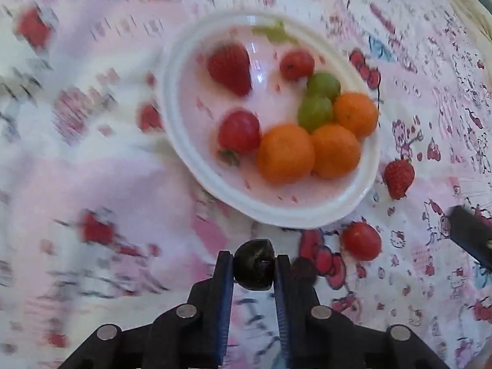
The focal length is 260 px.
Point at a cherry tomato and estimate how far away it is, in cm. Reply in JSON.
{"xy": [361, 240], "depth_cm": 19.3}
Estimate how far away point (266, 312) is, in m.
0.162
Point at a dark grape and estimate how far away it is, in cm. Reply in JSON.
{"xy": [254, 272], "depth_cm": 10.8}
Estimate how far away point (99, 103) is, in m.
0.152
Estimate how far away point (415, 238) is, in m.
0.230
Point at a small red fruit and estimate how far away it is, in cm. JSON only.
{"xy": [296, 65], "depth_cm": 20.5}
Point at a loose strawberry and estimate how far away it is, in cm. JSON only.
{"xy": [398, 179], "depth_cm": 22.0}
